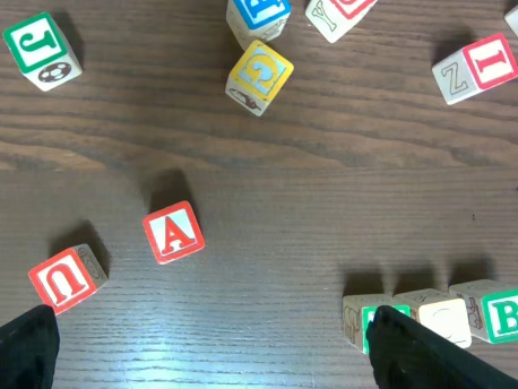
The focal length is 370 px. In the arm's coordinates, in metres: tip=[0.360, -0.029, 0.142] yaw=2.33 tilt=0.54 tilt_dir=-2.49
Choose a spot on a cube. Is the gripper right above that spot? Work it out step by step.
Cube: at (261, 71)
Spot straight below the gripper: (194, 264)
Gap right in the picture ~ 0.039 m
Gap up in the picture ~ 0.119 m
Picture right, in the arm's axes = (cos(yaw), sin(yaw)) = (cos(2.33), sin(2.33)) = (-0.688, 0.725)
Picture up, in the arm's axes = (-sin(yaw), cos(yaw)) = (-0.725, -0.688)
Move = gap right * picture right + gap up * picture up = 0.039 * (-0.688, 0.725) + 0.119 * (-0.725, -0.688) = (-0.113, -0.054) m
Goal = tip + move = (0.360, -0.029) + (-0.113, -0.054) = (0.247, -0.083) m
Length of the move = sqrt((-0.113)**2 + (-0.054)**2) = 0.125 m
Lined up (within 0.02 m)? 0.125 >= 0.02, so no
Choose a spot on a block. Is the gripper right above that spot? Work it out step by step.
Block: at (35, 40)
Spot straight below the gripper: (194, 264)
Gap right in the picture ~ -0.096 m
Gap up in the picture ~ 0.135 m
Picture right, in the arm's axes = (cos(yaw), sin(yaw)) = (cos(2.33), sin(2.33)) = (-0.688, 0.725)
Picture up, in the arm's axes = (-sin(yaw), cos(yaw)) = (-0.725, -0.688)
Move = gap right * picture right + gap up * picture up = -0.096 * (-0.688, 0.725) + 0.135 * (-0.725, -0.688) = (-0.032, -0.162) m
Goal = tip + move = (0.360, -0.029) + (-0.032, -0.162) = (0.328, -0.191) m
Length of the move = sqrt((-0.032)**2 + (-0.162)**2) = 0.165 m
Lined up (within 0.02 m)? 0.165 >= 0.02, so no
